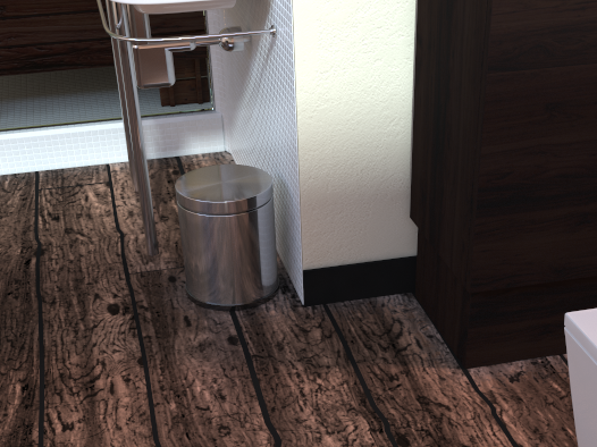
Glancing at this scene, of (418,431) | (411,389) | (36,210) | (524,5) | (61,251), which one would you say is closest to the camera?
(524,5)

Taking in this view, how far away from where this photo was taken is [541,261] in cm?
191

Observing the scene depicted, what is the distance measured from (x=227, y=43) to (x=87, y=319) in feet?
2.41

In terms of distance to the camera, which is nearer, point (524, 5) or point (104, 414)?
point (524, 5)

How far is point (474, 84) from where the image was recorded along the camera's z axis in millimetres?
1749

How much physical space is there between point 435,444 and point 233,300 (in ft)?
2.09

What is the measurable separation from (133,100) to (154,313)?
48cm

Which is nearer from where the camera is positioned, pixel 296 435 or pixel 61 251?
pixel 296 435

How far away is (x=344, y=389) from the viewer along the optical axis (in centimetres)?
199

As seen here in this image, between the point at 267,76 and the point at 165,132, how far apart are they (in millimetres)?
854

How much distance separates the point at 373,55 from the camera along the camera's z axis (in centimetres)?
204

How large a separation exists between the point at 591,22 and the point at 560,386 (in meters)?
0.72

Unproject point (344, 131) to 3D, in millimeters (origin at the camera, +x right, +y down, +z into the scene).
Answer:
(95, -190, 2104)

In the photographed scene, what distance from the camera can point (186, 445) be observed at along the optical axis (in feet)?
6.07

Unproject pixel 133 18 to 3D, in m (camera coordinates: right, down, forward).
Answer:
(-0.38, -0.47, 2.37)

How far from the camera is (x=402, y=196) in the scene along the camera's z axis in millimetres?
2213

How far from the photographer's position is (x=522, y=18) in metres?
1.66

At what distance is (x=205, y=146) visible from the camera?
315 centimetres

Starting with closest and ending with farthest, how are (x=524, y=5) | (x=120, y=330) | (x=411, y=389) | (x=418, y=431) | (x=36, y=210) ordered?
(x=524, y=5), (x=418, y=431), (x=411, y=389), (x=120, y=330), (x=36, y=210)

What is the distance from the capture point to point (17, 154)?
303 cm

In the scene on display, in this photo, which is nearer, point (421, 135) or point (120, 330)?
point (421, 135)

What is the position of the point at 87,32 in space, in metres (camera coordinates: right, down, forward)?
(-0.60, -0.55, 2.94)

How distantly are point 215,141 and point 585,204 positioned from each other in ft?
5.00
